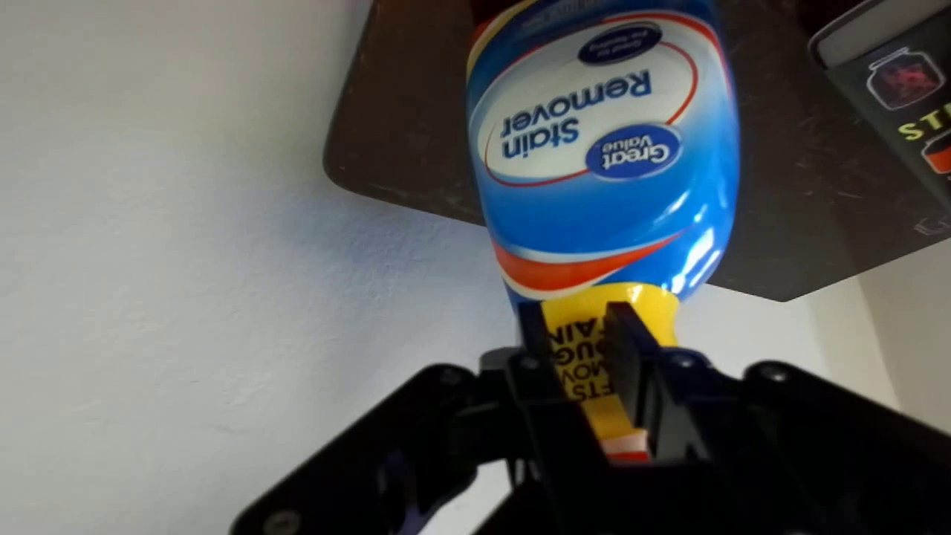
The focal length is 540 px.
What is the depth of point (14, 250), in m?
0.51
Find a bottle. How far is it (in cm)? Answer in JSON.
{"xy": [602, 102], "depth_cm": 17.8}
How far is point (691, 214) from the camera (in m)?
0.17
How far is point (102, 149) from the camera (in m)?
0.57
